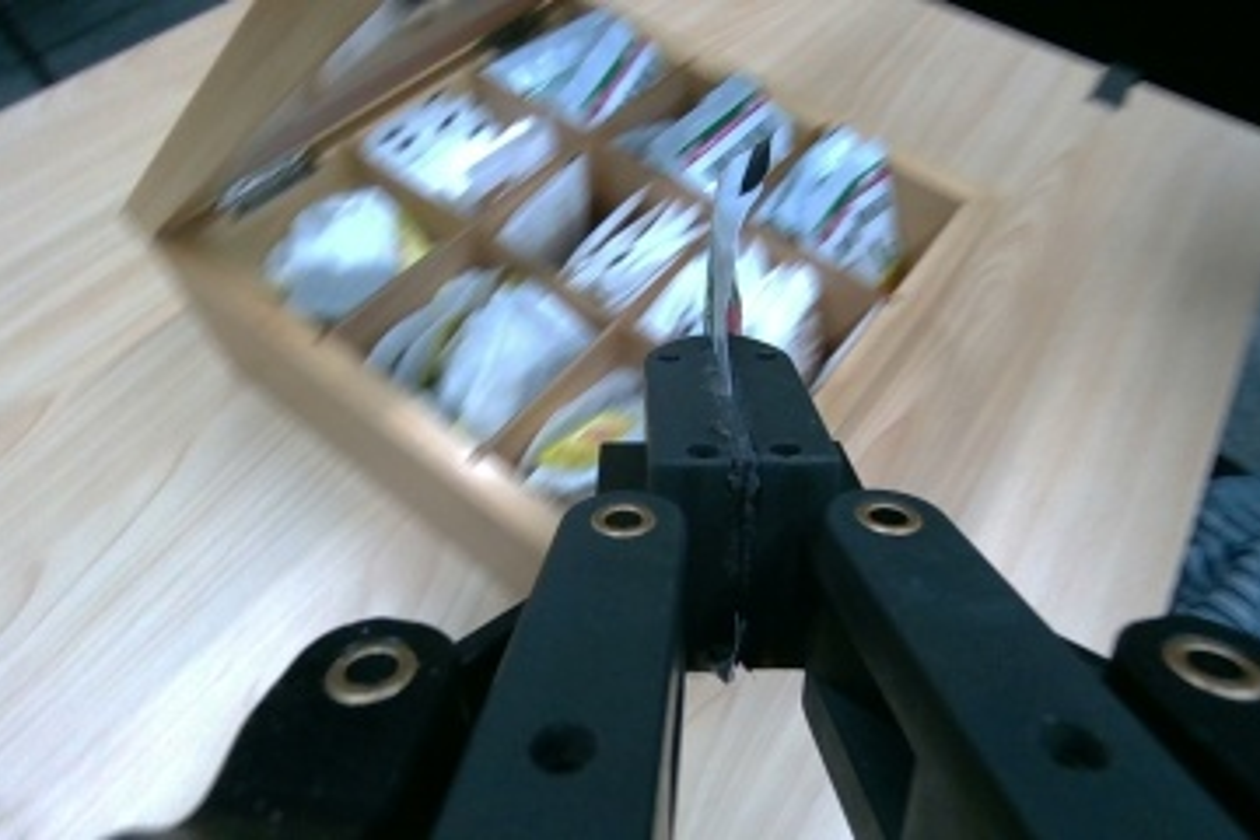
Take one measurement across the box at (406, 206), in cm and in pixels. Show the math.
Real size ≈ 15.1 cm
Opposite edges: (197, 96), (646, 333)
Apparent size = √((646 - 197)² + (333 - 96)²) = 508 px
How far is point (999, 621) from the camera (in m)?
0.06
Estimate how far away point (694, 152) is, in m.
0.31
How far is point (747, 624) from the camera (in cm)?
9.0
